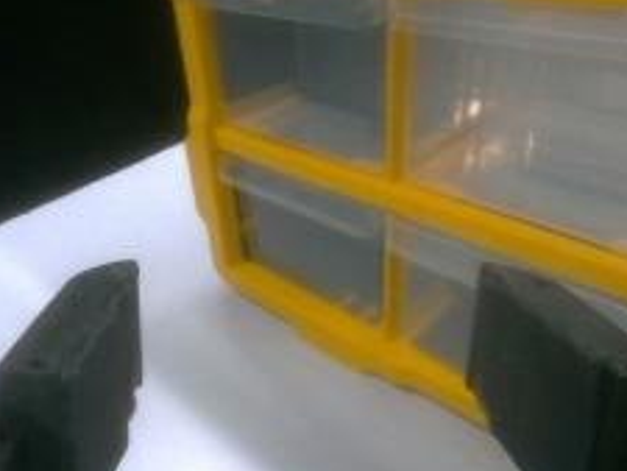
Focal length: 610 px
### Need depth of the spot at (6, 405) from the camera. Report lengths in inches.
About 2.5 in.

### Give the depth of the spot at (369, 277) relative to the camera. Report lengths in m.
Maybe 0.325 m.

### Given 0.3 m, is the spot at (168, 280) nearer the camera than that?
nope

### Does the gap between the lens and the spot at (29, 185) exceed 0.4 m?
yep

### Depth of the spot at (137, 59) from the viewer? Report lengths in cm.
I'd say 56.7 cm.

